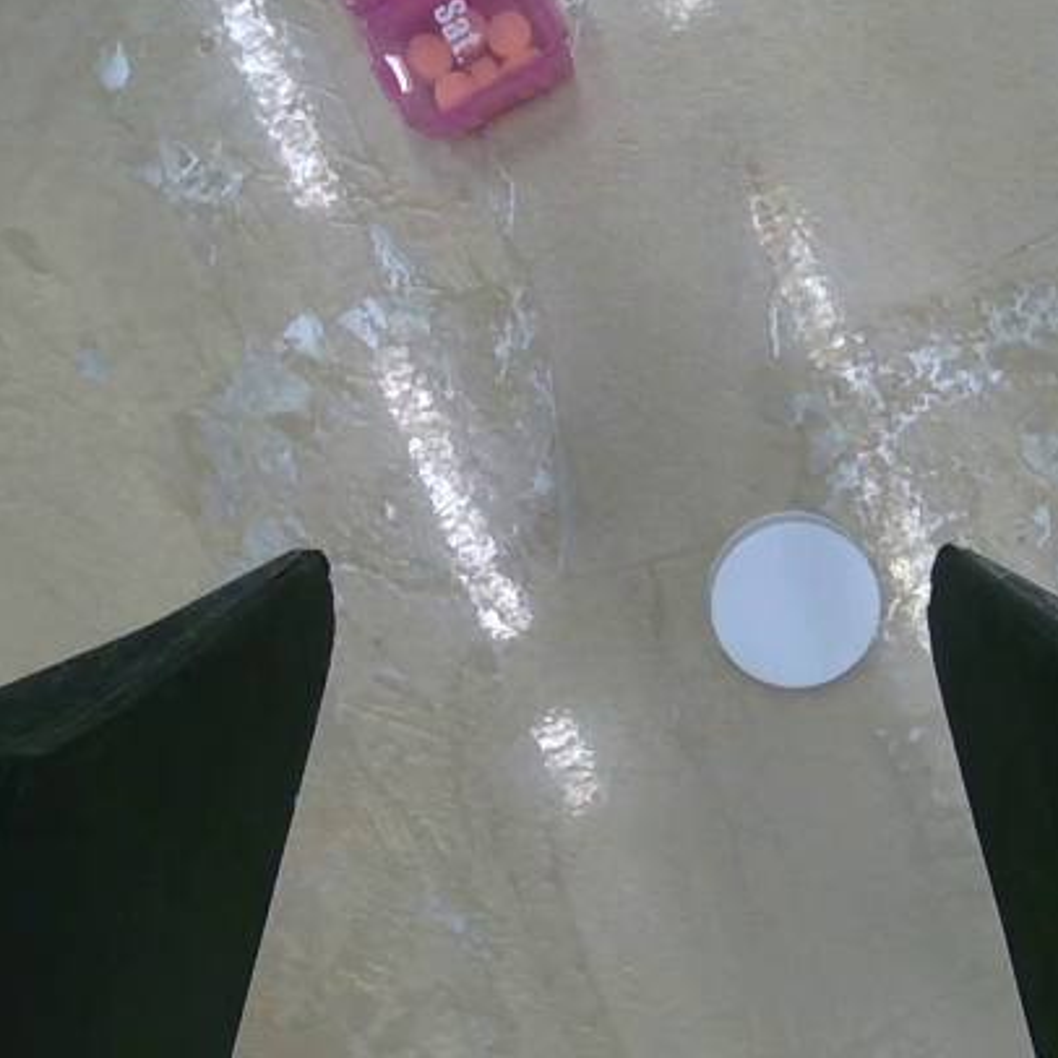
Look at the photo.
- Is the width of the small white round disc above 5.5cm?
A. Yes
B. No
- B
